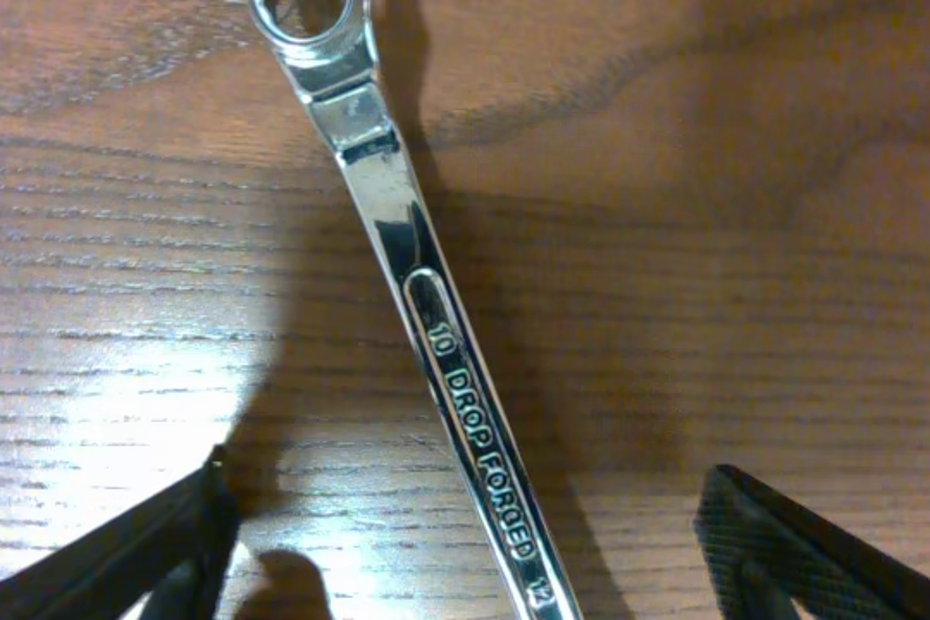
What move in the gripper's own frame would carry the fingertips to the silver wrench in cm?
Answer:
Left: 1.9 cm, up: 7.0 cm, forward: 1.5 cm
